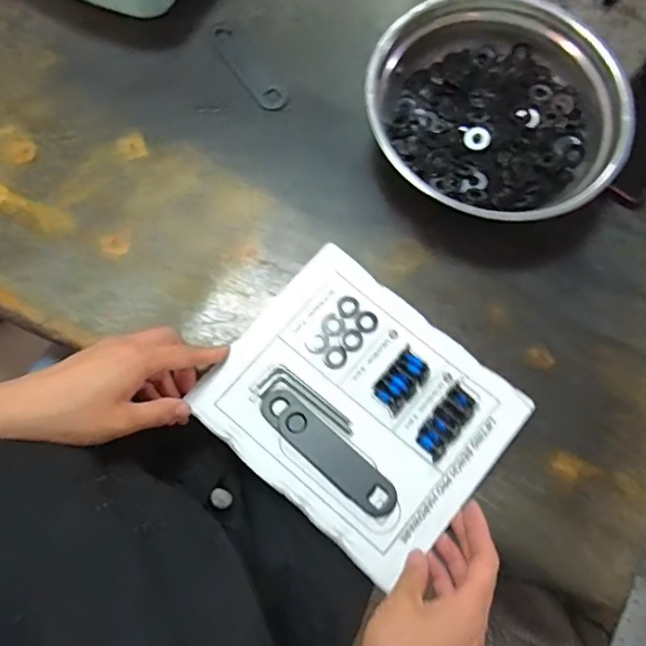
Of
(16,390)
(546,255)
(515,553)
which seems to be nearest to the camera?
(16,390)

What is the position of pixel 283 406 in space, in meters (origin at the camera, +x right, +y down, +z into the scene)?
(-0.031, 0.069, 0.426)

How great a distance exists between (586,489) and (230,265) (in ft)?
1.166

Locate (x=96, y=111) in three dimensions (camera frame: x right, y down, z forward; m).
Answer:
(-0.215, -0.201, 0.518)

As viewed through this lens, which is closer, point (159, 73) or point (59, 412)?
point (59, 412)

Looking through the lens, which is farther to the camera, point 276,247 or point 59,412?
point 276,247

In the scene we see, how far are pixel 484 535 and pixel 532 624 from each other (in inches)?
28.49

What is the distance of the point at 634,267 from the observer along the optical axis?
1.531 feet

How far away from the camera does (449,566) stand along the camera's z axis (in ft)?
1.251

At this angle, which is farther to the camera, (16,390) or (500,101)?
(500,101)

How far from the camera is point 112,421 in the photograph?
34.9 cm

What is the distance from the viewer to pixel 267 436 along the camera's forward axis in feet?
1.383

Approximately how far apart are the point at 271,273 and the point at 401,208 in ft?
0.436

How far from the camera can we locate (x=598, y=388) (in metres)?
0.428

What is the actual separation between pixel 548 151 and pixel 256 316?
0.306 m

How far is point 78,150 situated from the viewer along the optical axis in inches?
19.92

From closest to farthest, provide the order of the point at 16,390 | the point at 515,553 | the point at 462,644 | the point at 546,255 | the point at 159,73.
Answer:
the point at 462,644 → the point at 16,390 → the point at 515,553 → the point at 546,255 → the point at 159,73

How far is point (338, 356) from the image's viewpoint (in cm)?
44.1

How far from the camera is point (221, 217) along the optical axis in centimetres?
48.3

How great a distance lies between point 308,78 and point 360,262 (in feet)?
0.657

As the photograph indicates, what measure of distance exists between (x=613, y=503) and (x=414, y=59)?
0.430 m

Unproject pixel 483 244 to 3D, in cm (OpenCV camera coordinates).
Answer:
(14.6, -7.0, 47.0)

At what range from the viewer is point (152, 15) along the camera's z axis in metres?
0.552
